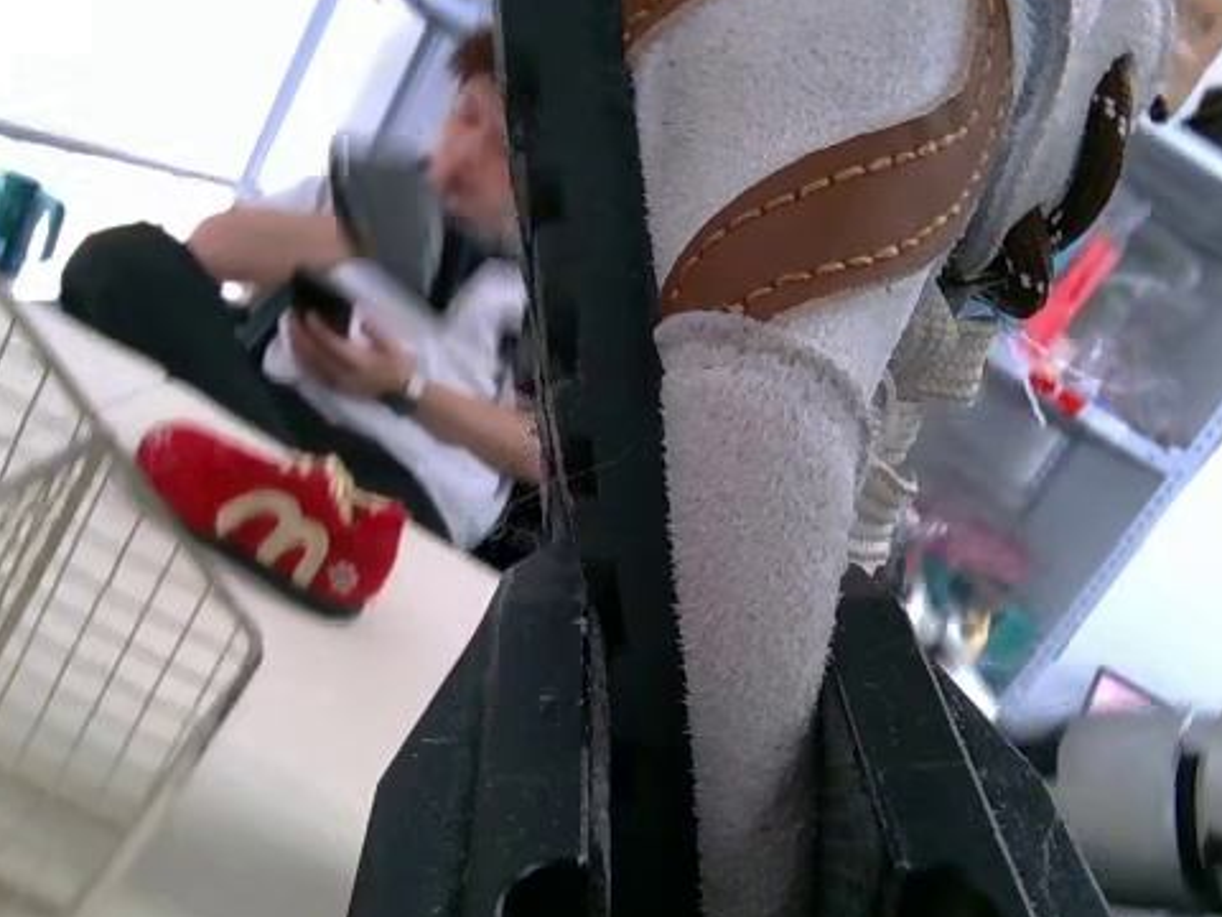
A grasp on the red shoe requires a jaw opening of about 7 cm.
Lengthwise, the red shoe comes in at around 15 cm.
